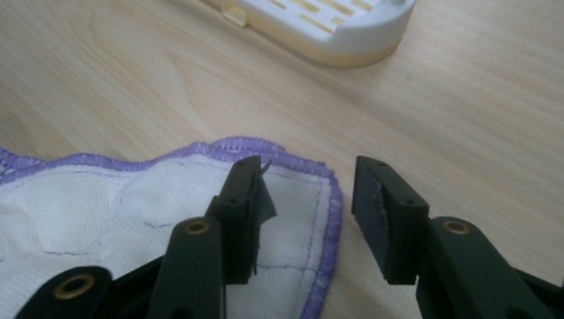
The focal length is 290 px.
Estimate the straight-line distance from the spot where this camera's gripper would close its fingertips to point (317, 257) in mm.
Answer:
32

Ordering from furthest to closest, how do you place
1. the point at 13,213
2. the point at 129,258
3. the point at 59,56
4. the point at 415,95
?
the point at 59,56, the point at 415,95, the point at 13,213, the point at 129,258

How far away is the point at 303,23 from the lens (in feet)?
0.48

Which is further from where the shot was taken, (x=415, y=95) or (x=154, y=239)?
(x=415, y=95)

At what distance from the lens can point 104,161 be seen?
131 mm

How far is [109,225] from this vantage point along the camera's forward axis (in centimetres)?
9.5

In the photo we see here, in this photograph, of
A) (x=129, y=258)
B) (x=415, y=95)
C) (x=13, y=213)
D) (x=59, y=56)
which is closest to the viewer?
(x=129, y=258)

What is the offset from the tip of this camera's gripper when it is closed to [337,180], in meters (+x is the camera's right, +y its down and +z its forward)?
(0.015, 0.002, 0.014)

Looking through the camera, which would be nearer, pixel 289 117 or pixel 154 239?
pixel 154 239

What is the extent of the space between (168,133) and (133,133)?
0.70 inches

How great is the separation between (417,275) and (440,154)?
73 mm

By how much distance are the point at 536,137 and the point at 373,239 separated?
10.5cm

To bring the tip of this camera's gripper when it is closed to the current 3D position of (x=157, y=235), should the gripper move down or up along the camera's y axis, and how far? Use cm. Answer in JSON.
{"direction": "down", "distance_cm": 1.8}

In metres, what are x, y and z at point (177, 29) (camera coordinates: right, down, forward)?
(-0.062, -0.077, 0.171)

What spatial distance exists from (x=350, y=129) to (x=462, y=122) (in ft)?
0.17

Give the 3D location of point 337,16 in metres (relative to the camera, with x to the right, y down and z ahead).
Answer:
(0.029, -0.074, 0.150)

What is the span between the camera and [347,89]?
14.6 cm

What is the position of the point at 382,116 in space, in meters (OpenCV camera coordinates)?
(0.048, -0.021, 0.139)

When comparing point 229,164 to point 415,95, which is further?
point 415,95

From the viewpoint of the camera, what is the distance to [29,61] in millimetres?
167

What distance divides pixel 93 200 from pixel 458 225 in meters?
0.12

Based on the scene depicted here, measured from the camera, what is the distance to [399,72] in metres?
0.15

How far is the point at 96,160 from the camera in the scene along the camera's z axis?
5.15 inches

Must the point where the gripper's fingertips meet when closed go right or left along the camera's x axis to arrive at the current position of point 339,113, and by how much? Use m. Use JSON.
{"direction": "right", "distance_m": 0.020}

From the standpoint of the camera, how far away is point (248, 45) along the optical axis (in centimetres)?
16.2

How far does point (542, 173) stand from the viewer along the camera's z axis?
12.3cm

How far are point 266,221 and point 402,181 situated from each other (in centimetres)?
4.8
